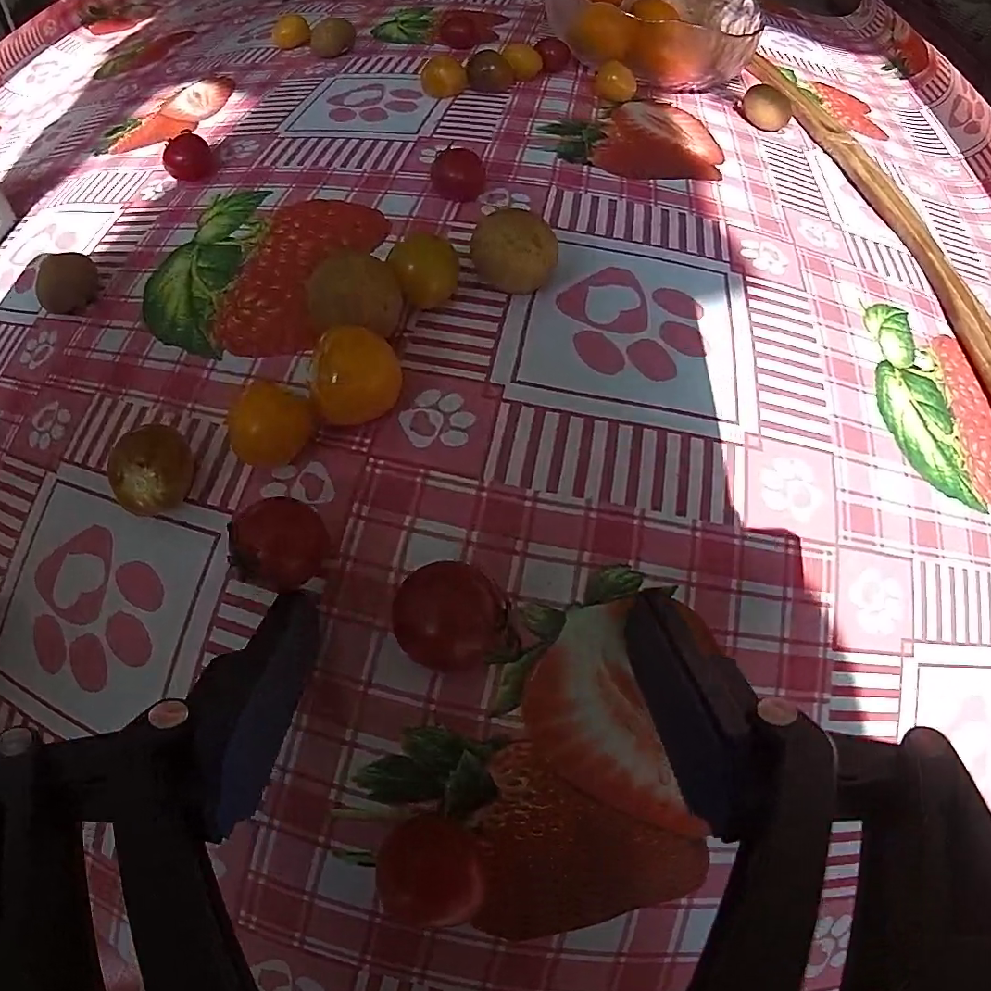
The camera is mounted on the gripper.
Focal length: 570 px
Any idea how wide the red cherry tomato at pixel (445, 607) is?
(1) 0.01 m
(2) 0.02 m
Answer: (2) 0.02 m
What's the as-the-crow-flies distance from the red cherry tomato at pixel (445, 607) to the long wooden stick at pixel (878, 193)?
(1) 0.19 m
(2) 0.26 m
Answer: (2) 0.26 m
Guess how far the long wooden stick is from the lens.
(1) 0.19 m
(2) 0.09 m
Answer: (1) 0.19 m
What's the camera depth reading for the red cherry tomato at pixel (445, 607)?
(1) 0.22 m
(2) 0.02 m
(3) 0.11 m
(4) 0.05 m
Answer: (3) 0.11 m
